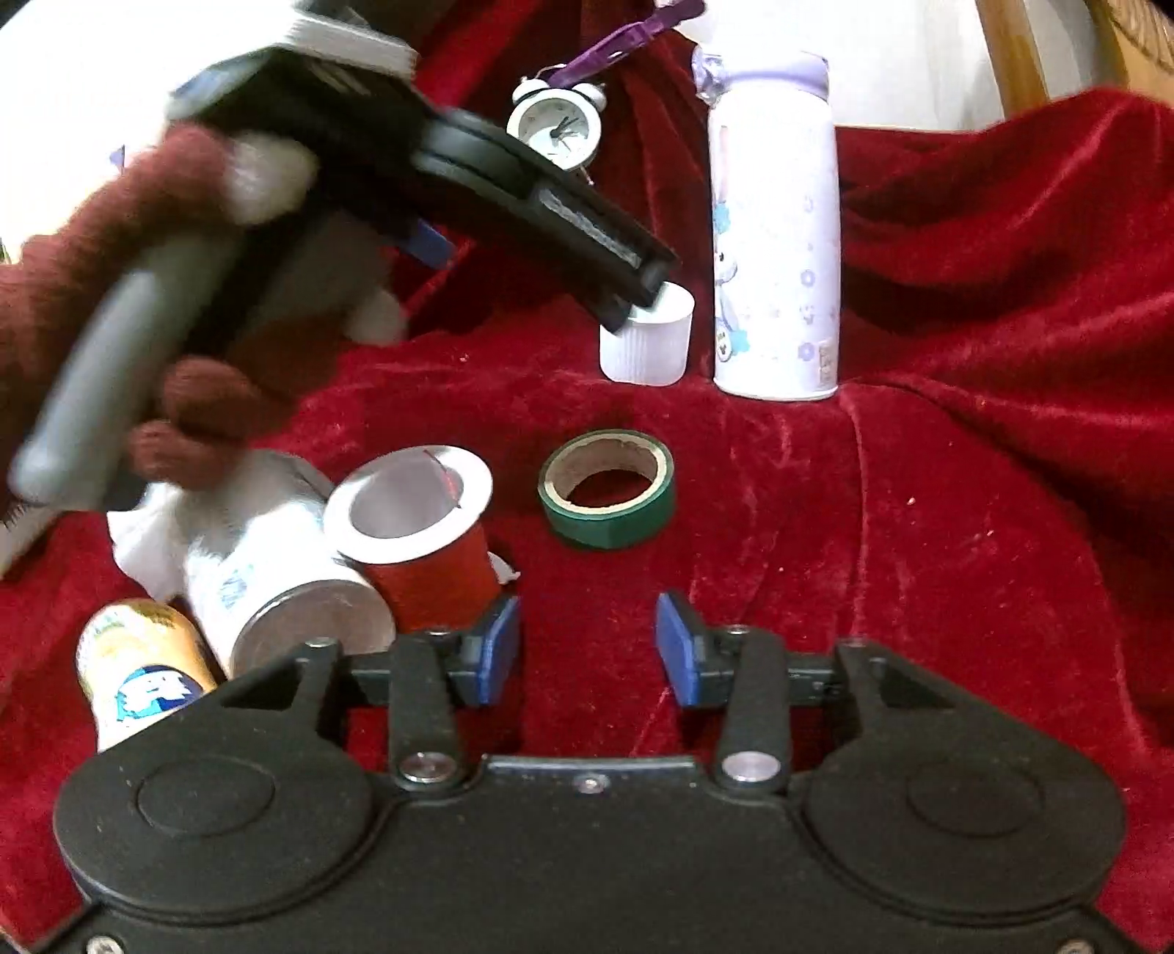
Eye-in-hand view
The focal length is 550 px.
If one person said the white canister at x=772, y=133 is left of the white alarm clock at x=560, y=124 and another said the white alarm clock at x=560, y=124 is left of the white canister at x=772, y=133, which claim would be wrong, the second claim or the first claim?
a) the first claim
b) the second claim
a) the first claim
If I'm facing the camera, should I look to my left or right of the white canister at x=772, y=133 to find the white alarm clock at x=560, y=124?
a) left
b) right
b) right
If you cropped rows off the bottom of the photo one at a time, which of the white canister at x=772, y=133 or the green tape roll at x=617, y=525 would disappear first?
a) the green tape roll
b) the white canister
a) the green tape roll
